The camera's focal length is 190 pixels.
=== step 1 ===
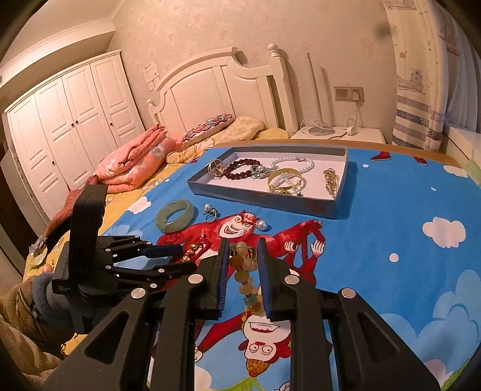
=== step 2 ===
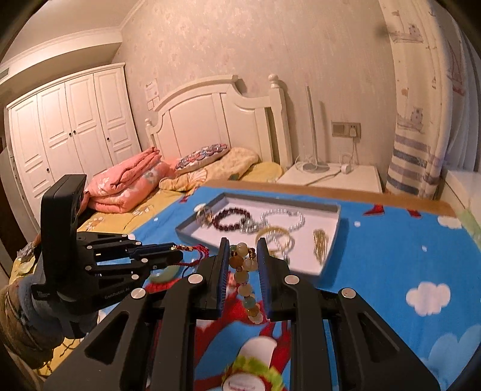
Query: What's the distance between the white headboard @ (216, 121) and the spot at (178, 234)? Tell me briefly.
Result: Best guess: 113.1 cm.
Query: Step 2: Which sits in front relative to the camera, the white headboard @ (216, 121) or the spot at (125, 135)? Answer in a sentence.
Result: I'd say the white headboard @ (216, 121).
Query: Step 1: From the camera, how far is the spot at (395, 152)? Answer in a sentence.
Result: The camera is 30.8 cm from the spot at (395, 152).
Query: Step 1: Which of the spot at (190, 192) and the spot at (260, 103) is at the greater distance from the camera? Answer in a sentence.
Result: The spot at (260, 103) sits farther back.
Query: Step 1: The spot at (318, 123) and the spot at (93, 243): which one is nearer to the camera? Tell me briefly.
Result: Closer: the spot at (93, 243)
